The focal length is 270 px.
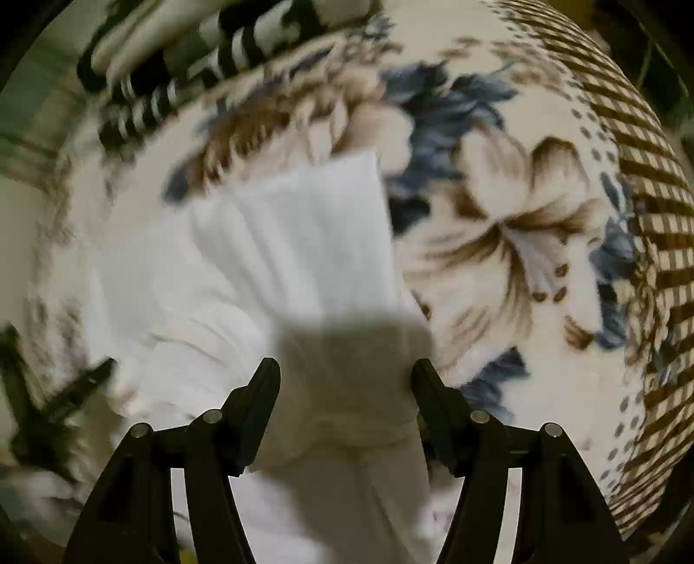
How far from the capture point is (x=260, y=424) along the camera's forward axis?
0.272ft

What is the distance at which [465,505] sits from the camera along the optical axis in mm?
41

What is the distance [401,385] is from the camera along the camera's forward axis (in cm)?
11.2

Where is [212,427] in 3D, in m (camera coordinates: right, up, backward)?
(-0.039, -0.041, -0.066)

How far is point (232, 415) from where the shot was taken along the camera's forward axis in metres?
0.074

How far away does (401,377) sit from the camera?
0.369ft

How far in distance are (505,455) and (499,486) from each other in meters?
0.012

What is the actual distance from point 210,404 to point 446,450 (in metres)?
0.129

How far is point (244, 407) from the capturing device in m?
0.079

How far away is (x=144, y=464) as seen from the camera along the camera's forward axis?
1.80 inches

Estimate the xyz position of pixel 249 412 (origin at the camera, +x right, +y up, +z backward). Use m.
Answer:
(-0.030, -0.039, -0.077)

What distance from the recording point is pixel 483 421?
6.7 cm

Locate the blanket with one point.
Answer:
[642, 225]
